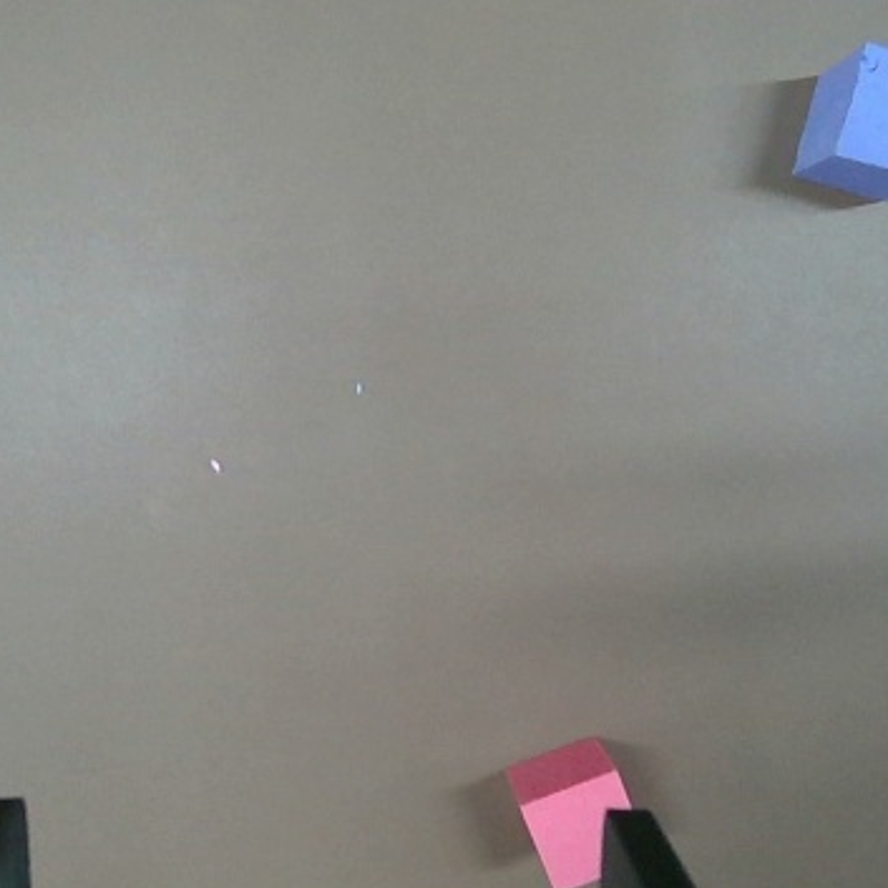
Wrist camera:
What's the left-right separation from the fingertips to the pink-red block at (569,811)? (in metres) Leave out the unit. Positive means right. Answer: 0.121
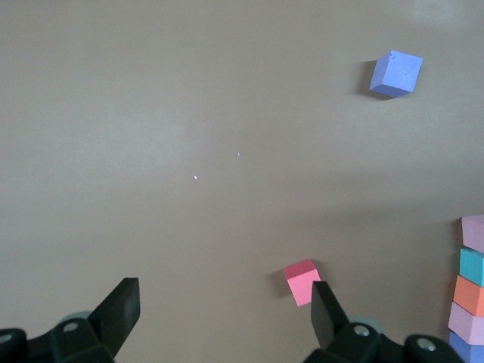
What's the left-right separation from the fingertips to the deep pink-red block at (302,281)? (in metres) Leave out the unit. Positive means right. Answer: 0.122
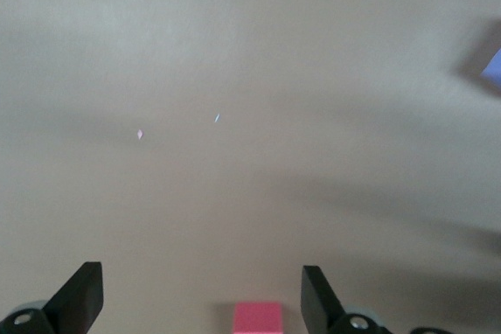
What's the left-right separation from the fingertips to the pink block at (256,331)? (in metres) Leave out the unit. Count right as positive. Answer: 0.050
